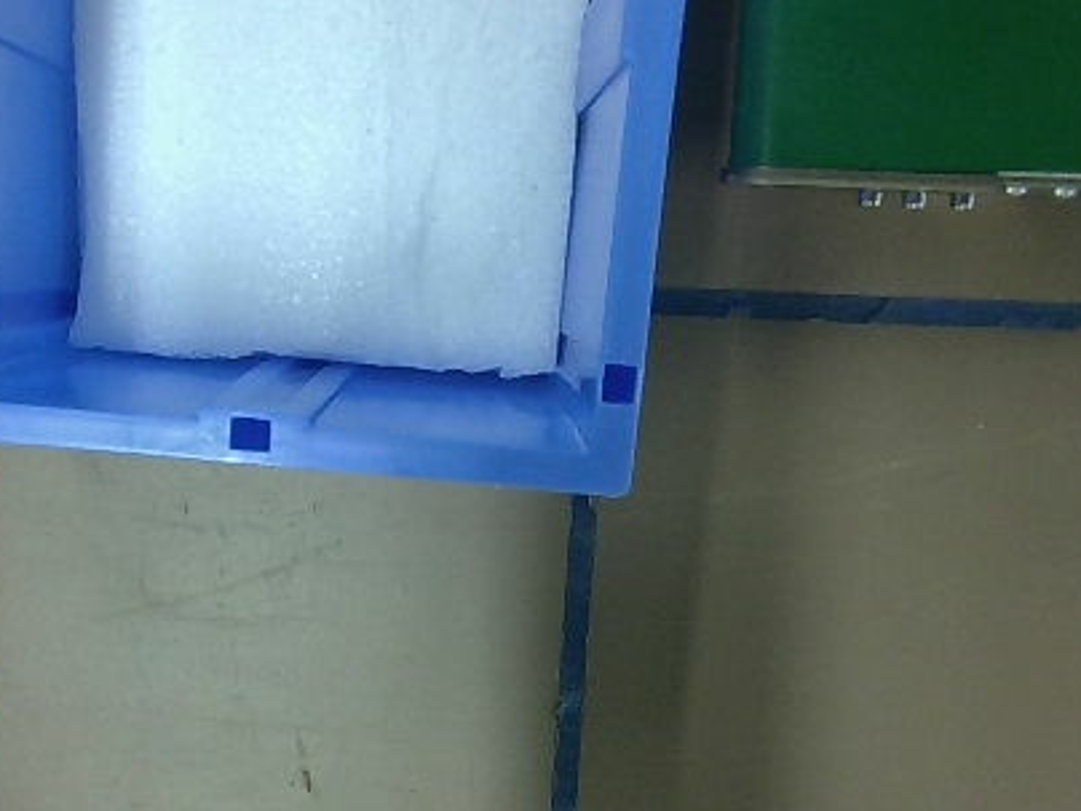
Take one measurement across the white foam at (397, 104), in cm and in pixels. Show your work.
Physical size ~ 16.2 cm
Opposite edges: (78, 89), (573, 113)
Size in the image = sqrt((573 - 78)**2 + (113 - 89)**2) = 496 px
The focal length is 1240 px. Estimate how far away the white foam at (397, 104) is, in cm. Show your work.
Distance = focal length * physical size / size in the image = 1240 * 16.2 / 496 = 40.5 cm
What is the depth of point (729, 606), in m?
0.473
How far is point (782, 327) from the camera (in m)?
0.453
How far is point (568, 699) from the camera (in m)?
0.480
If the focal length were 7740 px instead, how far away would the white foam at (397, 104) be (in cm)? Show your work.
Distance = focal length * physical size / size in the image = 7740 * 16.2 / 496 = 252.8 cm
